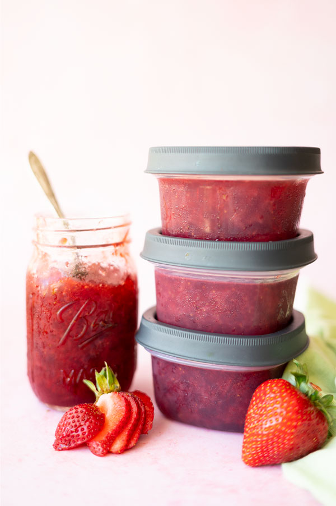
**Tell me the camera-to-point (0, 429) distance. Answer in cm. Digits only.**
58.5

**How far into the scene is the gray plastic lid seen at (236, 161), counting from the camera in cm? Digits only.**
52.6

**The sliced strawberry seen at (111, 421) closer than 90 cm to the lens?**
yes

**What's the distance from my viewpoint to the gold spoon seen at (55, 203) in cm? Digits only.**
60.3

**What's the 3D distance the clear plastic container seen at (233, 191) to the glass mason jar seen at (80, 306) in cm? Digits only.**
13.4

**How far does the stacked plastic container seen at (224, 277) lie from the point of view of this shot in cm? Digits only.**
54.9

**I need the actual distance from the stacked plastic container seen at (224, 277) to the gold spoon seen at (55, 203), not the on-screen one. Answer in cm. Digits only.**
13.7

